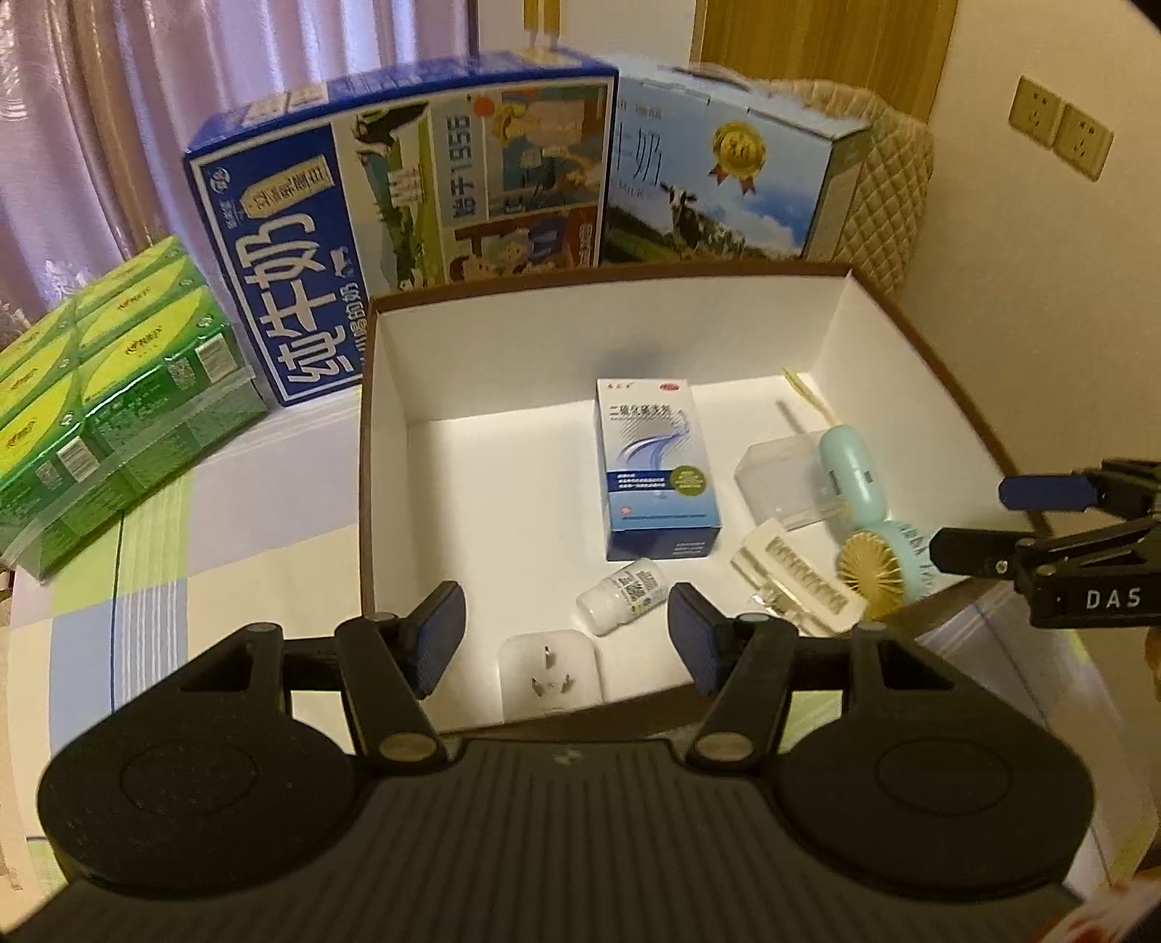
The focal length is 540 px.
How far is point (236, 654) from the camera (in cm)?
7.7
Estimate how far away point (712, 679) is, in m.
0.102
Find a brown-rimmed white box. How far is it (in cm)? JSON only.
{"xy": [367, 465], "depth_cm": 23.0}
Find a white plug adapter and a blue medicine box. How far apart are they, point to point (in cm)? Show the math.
White plug adapter: at (550, 673), depth ≈ 25.5 cm
Blue medicine box: at (657, 468), depth ≈ 31.9 cm
Gap across the image ≈ 11.8 cm
Depth gap = 31.9 - 25.5 = 6.4 cm
Straight-line distance = √(gap across the image² + depth gap²) = √(11.8² + 6.4²) = 13.4 cm
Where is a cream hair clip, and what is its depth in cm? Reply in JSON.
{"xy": [799, 581], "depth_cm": 28.8}
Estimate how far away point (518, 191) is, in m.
0.339
